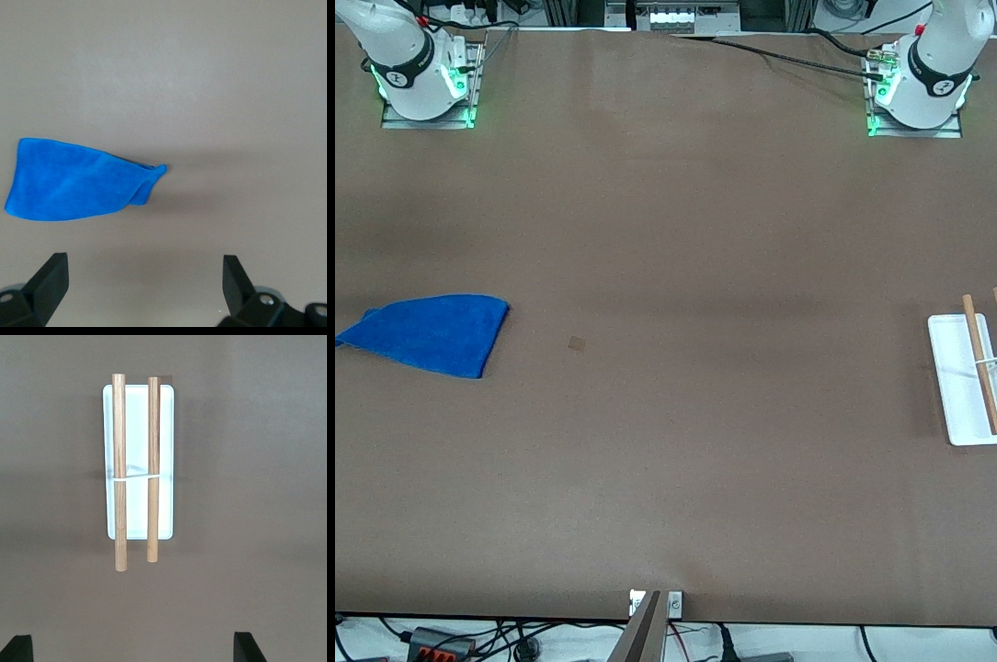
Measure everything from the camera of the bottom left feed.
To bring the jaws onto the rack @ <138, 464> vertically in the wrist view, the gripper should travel one hundred one millimetres up.
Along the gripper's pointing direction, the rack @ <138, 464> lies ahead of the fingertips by three hundred sixty-one millimetres.
